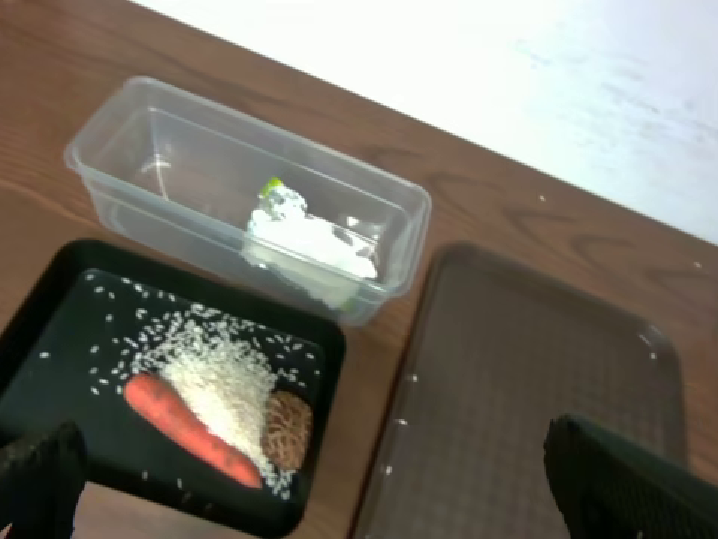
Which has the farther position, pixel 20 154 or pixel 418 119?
pixel 418 119

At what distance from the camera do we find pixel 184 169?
0.535 meters

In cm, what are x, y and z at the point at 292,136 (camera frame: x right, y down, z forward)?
(-6.7, -13.3, 48.3)

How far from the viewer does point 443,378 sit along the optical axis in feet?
1.617

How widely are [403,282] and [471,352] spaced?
14.7 centimetres

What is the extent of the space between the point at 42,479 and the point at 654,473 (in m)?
0.096

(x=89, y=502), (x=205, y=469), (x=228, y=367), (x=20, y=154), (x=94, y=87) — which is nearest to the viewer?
(x=89, y=502)

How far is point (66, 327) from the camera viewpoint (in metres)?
0.414

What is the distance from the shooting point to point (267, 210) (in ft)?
1.654

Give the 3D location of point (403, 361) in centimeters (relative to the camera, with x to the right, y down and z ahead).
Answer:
(4.3, 9.2, 49.1)

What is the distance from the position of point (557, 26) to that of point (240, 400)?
521 millimetres

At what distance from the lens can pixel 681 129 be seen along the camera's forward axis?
0.609m

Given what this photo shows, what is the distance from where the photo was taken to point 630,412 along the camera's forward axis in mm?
536

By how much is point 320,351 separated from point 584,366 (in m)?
0.294

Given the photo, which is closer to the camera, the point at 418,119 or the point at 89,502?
the point at 89,502

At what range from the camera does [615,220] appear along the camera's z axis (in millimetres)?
691

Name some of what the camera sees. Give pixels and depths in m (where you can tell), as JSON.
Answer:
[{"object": "clear tub", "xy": [181, 166]}, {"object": "wall", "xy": [614, 75], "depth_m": 0.581}]

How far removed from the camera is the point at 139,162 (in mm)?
514
